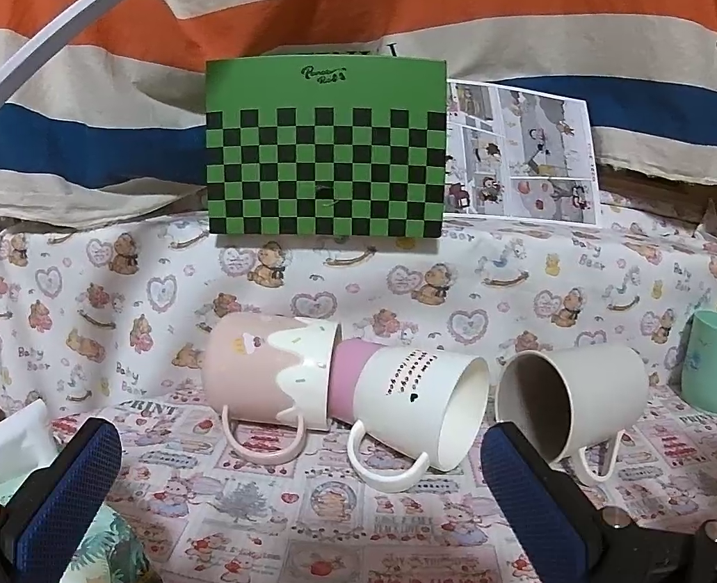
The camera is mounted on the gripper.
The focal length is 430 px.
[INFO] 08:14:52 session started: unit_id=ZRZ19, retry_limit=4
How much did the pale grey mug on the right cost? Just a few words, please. Can't tell from a photo.
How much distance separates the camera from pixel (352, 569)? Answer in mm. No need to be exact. around 187 mm
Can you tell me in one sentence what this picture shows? Three mugs lie on their sides on a cloth with cartoon prints, with a checkered box and a printed sheet behind them and two dark gripper fingers in the foreground.
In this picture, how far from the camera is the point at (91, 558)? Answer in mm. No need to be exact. around 121 mm
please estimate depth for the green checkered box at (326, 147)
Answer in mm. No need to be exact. around 287 mm
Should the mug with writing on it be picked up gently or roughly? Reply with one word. Gently
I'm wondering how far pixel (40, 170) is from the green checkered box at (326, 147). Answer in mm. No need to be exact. around 260 mm
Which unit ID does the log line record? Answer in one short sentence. The unit ID is ZRZ19.
